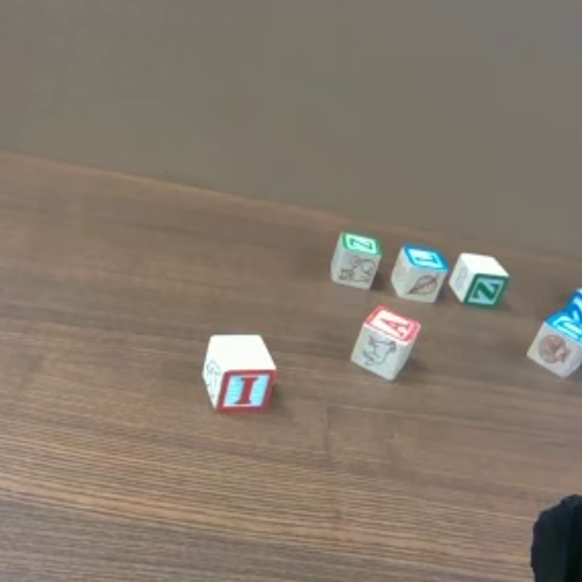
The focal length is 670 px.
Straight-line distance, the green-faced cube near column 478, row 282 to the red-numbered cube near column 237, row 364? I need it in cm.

25.2

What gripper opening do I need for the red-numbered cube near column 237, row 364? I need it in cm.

4.0

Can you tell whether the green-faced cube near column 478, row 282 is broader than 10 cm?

no

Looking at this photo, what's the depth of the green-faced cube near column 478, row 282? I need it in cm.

51.3

